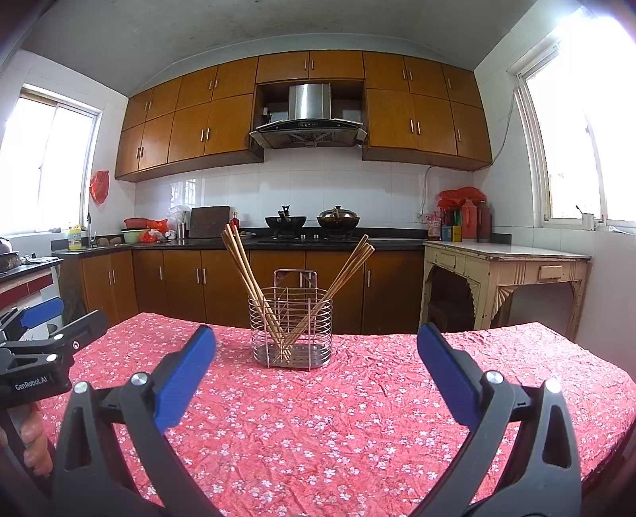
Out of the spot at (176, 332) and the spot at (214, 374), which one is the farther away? spot at (176, 332)
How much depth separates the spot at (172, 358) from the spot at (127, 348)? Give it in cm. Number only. 30.4
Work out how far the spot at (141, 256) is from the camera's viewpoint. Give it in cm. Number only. 164.6
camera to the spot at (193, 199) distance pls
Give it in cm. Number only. 214.4
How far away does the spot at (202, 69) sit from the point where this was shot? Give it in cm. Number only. 159.9
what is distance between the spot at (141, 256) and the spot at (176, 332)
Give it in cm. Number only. 160.5
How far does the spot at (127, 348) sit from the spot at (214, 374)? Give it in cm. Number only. 23.1
